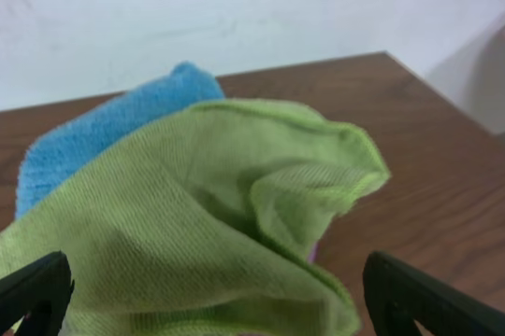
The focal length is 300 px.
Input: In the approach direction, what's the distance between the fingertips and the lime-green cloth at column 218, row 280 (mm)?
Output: 25 mm.
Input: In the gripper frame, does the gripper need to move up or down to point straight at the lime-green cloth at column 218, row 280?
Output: Down.
